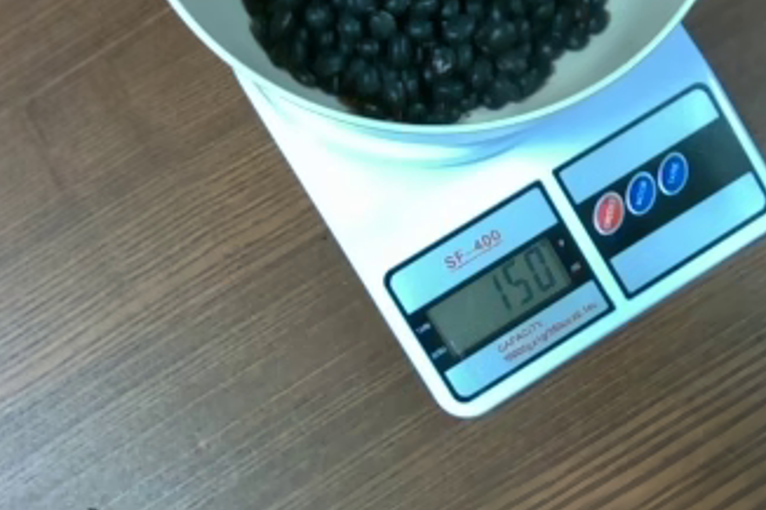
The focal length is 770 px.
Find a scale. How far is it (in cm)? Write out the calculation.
Location: (515, 247)
Endpoints: (350, 258), (695, 47)
Size in pixels = √((695 - 350)² + (258 - 47)²) = 404 px
Actual size ≈ 15.0 cm
Distance from the camera = focal length × actual size / size in pixels = 770 × 15.0 / 404 = 28.6 cm
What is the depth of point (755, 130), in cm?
30.8
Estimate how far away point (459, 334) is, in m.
0.277
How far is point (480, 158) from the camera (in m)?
0.274
